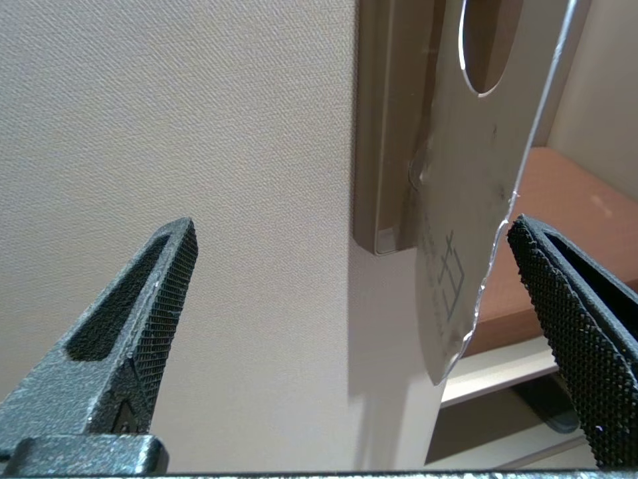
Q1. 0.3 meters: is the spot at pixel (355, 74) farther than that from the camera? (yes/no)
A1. no

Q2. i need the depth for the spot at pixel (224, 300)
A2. about 0.252 meters

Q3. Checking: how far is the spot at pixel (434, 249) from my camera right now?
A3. about 0.215 meters

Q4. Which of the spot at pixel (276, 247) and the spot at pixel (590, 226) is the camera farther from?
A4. the spot at pixel (590, 226)

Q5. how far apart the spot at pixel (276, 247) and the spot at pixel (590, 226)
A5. about 0.745 meters

